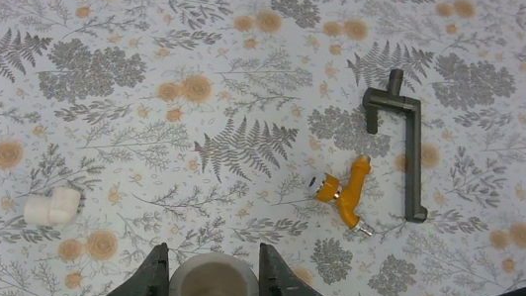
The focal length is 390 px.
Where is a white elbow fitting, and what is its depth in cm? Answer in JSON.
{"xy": [55, 210], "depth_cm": 47.6}
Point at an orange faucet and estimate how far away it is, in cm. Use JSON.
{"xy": [326, 191], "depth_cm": 51.9}
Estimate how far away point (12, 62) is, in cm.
55.4
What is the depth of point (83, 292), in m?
0.487
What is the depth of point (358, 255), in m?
0.538
